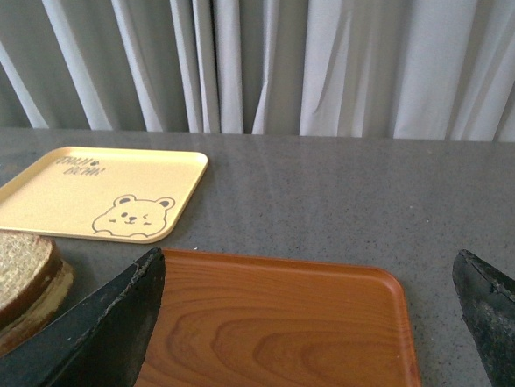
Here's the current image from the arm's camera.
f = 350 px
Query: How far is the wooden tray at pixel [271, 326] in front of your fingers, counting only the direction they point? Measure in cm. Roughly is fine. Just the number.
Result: 15
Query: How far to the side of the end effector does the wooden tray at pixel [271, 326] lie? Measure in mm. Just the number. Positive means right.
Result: -17
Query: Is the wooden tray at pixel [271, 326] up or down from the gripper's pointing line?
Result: down
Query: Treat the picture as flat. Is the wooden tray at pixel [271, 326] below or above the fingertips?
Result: below
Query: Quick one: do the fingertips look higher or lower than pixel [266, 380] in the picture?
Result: higher
